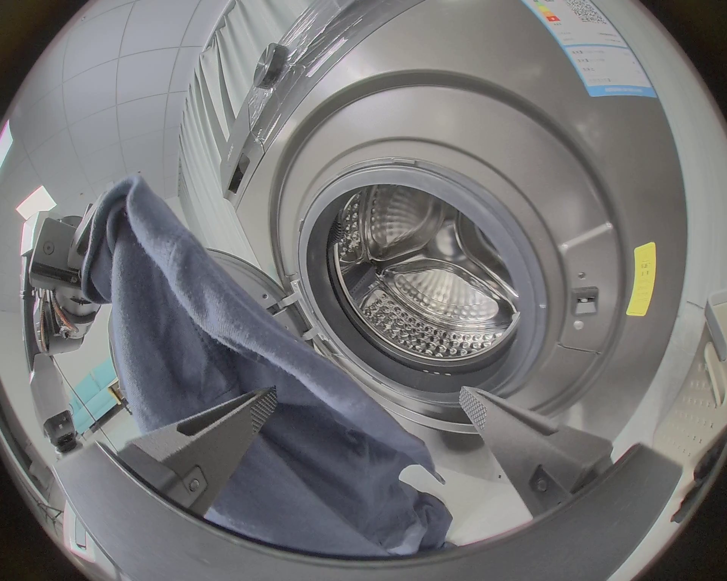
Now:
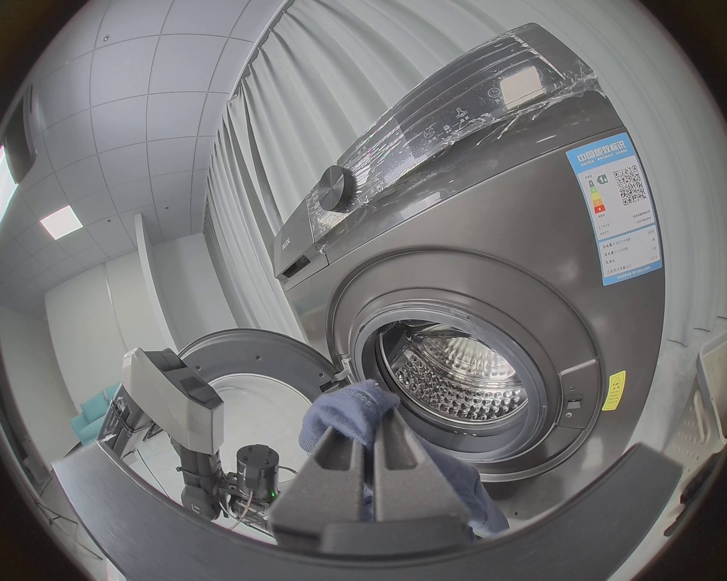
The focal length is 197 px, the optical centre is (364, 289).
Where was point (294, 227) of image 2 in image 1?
[237, 130]
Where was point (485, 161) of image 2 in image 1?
out of view
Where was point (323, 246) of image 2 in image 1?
[259, 134]
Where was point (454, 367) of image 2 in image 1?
[429, 308]
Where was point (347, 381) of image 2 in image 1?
[298, 309]
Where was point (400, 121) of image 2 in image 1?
out of view
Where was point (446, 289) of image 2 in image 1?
[389, 136]
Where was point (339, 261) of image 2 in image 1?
[274, 144]
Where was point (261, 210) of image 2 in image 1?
hidden
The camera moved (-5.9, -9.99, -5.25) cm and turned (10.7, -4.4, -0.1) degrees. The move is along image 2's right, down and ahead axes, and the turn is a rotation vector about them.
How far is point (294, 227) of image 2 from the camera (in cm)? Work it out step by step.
Same point in image 1: (237, 130)
Lens distortion: too large to triangulate
Depth by eye ≈ 34.1 cm
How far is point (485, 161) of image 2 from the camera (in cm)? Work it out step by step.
Same point in image 1: out of view, so can't triangulate
Depth by eye ≈ 13.0 cm
